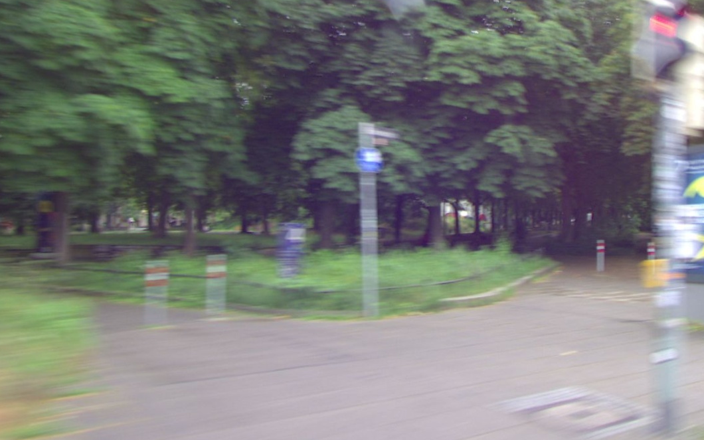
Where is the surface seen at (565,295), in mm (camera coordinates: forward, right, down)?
(13006, 4279, 1462)

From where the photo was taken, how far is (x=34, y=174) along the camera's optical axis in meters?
14.8

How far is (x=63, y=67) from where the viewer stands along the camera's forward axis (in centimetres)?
1581

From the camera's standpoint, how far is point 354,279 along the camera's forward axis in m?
12.3

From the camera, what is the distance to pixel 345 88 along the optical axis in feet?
73.5

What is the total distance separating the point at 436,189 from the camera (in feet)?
83.1

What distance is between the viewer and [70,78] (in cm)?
1700

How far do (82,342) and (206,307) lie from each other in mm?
4540

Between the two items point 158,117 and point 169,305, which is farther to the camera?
point 158,117

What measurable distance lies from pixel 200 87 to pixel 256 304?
26.9ft

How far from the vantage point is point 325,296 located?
11.7 metres

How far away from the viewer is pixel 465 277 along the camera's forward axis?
12.5 meters

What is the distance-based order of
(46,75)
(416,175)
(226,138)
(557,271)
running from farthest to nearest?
(226,138), (416,175), (557,271), (46,75)

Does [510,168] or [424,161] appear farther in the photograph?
[510,168]

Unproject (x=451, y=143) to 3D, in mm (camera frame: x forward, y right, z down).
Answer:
(22806, 3453, -2550)

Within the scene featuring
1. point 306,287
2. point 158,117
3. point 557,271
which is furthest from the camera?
point 557,271

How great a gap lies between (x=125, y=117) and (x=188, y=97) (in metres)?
3.73

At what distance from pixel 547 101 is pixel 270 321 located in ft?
55.3

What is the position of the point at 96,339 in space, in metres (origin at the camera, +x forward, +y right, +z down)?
(8.32, -3.16, 1.43)

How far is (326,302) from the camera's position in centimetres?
1151

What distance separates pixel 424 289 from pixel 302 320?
272 cm

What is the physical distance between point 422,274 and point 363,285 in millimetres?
1394

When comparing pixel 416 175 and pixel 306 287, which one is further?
pixel 416 175
